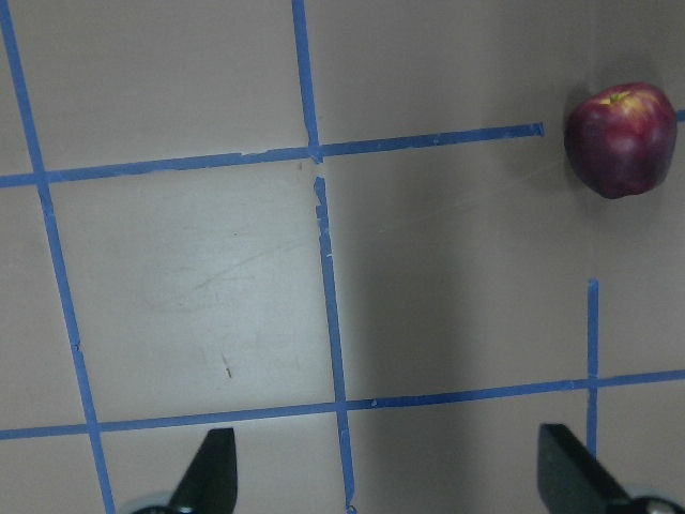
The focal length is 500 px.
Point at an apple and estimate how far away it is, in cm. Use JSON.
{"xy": [619, 134], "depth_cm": 36.3}
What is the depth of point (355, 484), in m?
0.49
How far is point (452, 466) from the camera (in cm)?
49.2
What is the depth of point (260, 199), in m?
0.43
